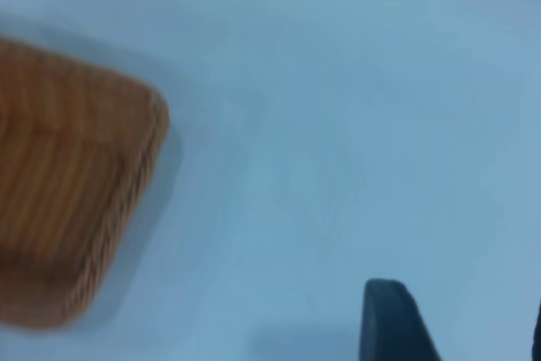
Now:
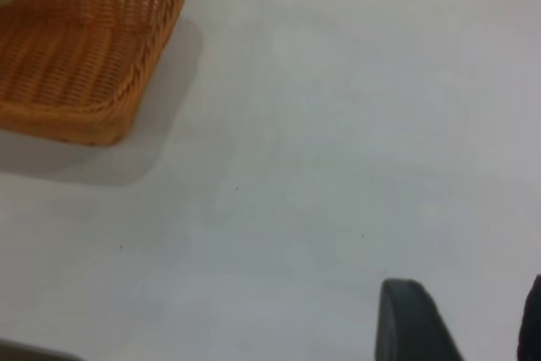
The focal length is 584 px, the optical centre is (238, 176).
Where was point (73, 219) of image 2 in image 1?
out of view
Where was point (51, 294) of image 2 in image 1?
out of view
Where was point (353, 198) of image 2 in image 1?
out of view
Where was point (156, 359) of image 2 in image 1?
out of view
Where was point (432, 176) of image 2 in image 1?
hidden
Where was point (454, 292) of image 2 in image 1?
out of view
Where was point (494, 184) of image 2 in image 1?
out of view
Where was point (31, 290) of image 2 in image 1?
out of view
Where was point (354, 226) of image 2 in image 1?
out of view
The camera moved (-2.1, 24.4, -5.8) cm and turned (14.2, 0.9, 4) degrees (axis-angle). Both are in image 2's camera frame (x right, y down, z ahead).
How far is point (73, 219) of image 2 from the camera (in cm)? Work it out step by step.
Match in image 1: out of view, so can't triangulate
Depth by eye ≈ 46.7 cm
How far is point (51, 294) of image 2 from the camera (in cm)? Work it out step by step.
Match in image 1: out of view, so can't triangulate
Depth by eye ≈ 43.6 cm
